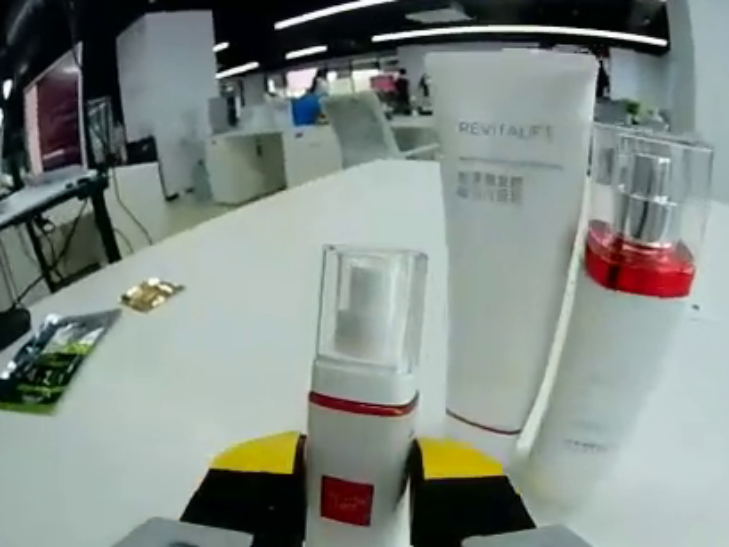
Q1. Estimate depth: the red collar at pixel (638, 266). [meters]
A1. 0.088 m

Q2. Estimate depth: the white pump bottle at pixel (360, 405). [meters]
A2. 0.089 m

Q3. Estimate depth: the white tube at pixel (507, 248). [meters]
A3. 0.122 m

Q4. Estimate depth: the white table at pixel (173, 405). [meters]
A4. 0.222 m

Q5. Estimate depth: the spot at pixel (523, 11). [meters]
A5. 3.908 m

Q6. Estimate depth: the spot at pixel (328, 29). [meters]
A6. 4.662 m

